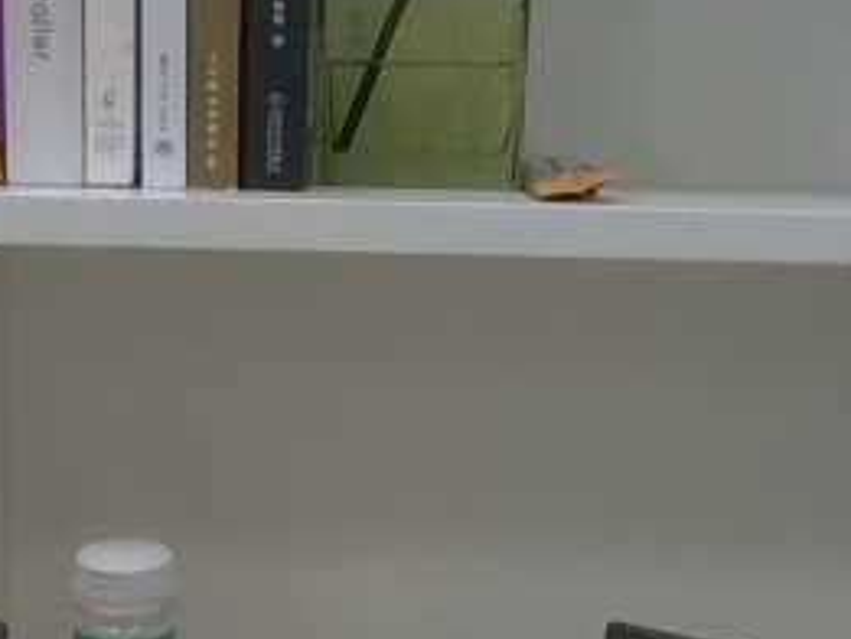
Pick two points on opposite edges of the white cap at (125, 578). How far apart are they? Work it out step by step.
Physical span ~ 3.8 cm
Edges: (76, 578), (174, 578)
Apparent span = 174 - 76 = 98 px
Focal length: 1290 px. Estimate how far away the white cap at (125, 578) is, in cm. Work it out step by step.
Depth = focal length * physical span / apparent span = 1290 * 3.8 / 98 = 50.0 cm
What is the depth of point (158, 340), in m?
0.706
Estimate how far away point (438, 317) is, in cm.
69.7
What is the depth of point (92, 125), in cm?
50.1
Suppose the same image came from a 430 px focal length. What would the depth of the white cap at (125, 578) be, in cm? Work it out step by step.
Depth = focal length * physical span / apparent span = 430 * 3.8 / 98 = 16.7 cm
